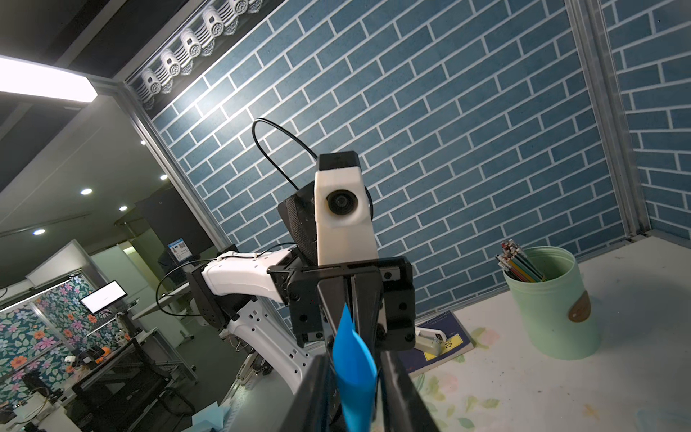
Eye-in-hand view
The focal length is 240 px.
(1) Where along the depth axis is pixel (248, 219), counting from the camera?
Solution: It's 71.9 cm away.
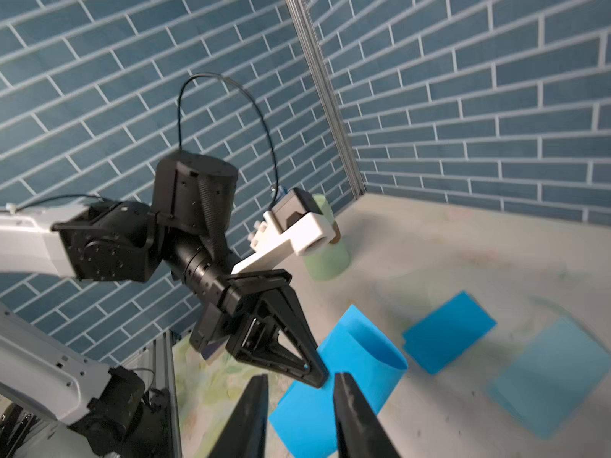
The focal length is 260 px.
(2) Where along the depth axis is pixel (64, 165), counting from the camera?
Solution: It's 52.3 cm away.
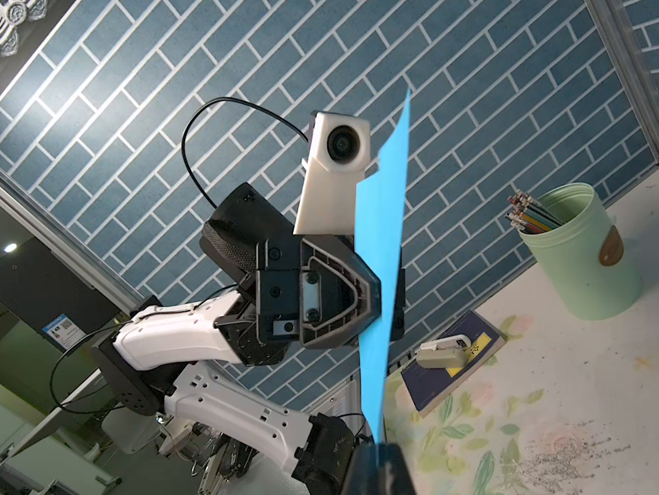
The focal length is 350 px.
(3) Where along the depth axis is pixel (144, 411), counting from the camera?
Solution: It's 47.3 cm away.
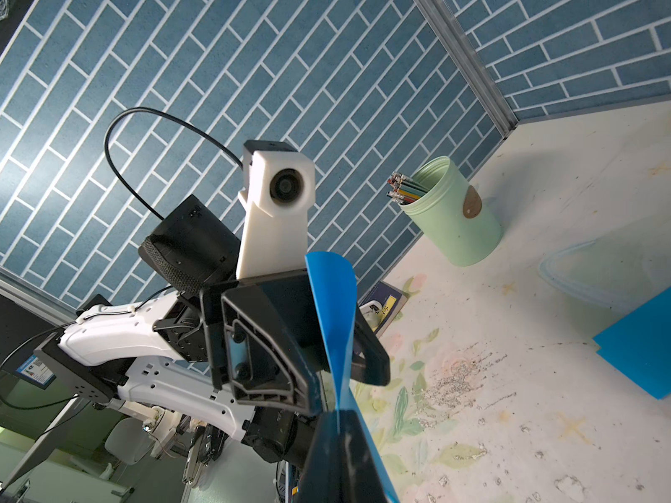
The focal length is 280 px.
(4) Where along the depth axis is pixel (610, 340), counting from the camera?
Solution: It's 27.9 cm away.
